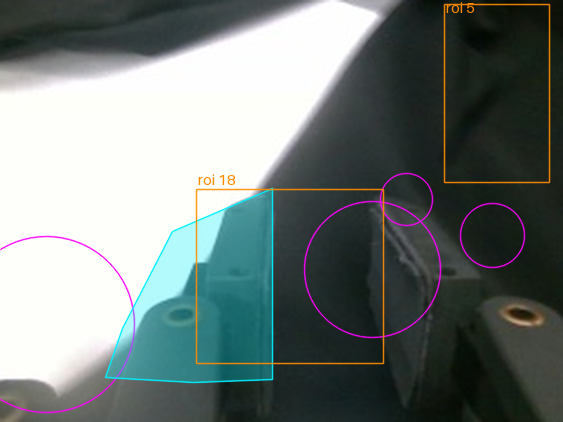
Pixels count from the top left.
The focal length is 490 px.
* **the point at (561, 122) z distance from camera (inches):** 4.9
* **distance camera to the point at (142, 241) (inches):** 5.7
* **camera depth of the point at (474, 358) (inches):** 2.7
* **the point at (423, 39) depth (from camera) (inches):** 6.1
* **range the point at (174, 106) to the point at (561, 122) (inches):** 4.6
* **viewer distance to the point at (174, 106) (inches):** 6.5
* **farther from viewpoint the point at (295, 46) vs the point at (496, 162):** point at (295, 46)
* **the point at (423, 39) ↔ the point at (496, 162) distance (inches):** 2.3
